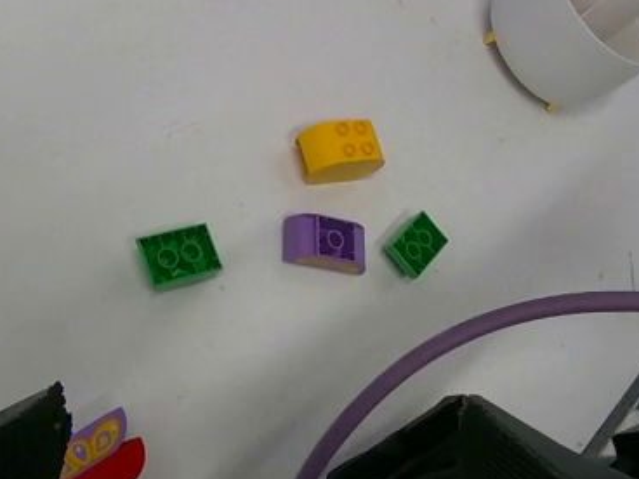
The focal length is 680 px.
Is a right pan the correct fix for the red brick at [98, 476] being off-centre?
No
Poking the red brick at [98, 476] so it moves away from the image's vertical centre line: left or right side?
Right
